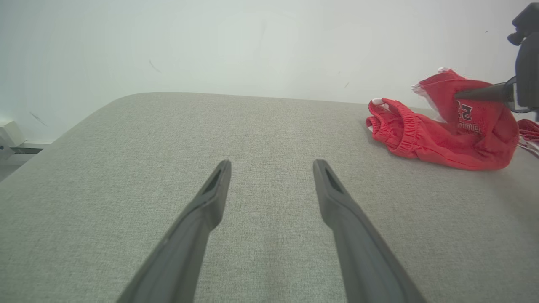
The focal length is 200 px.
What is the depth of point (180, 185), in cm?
23.7
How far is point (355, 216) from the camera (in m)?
0.073
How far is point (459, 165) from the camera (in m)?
0.283
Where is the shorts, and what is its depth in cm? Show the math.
Position in the image: (441, 139)
Opposite edges: (435, 163), (454, 71)
Span in the image = √((454 − 435)² + (163 − 71)²) = 94 px
Real span ≈ 13.6 cm
Distance from the camera = focal length × real span / span in the image = 200 × 13.6 / 94 = 28.9 cm
